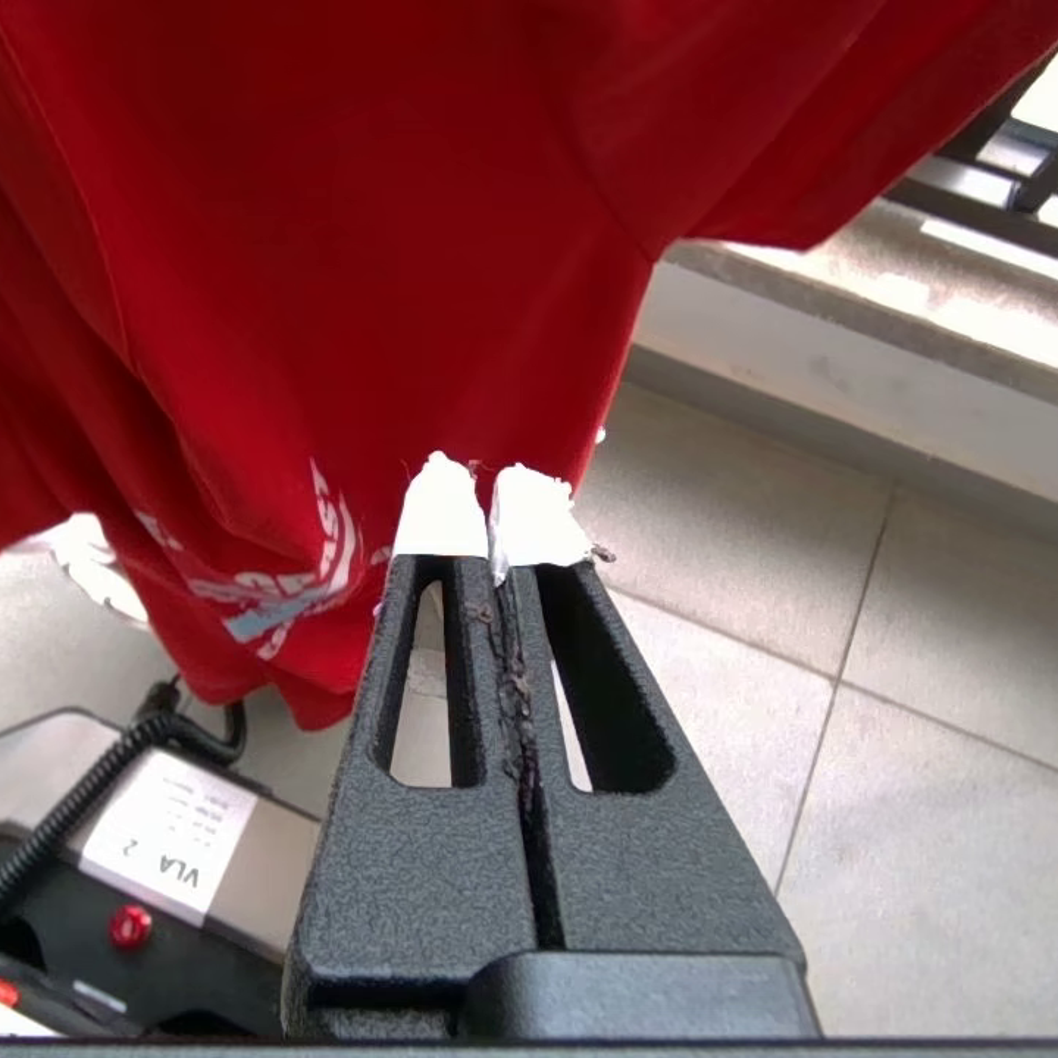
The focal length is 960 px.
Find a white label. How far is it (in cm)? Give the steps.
Location: (166, 835)
Edges: (138, 894), (196, 767)
Span in pixels = sqrt((196 - 138)**2 + (894 - 767)**2) = 140 px
Real span ~ 9.7 cm
Distance from the camera = focal length * real span / span in pixels = 960 * 9.7 / 140 = 66.5 cm
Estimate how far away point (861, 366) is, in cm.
91.1
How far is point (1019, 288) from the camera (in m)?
0.83
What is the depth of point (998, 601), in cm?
101.1
